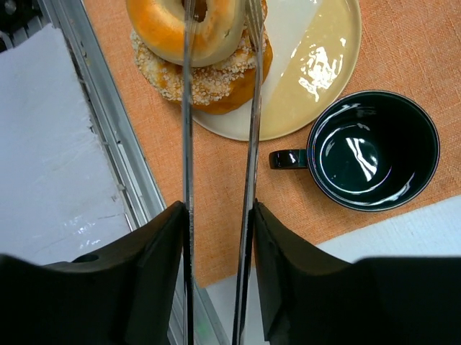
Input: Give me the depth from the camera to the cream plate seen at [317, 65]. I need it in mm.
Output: around 285 millimeters
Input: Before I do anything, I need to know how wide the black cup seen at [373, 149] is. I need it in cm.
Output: around 9 centimeters
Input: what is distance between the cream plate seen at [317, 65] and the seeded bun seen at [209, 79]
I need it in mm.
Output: around 121 millimeters
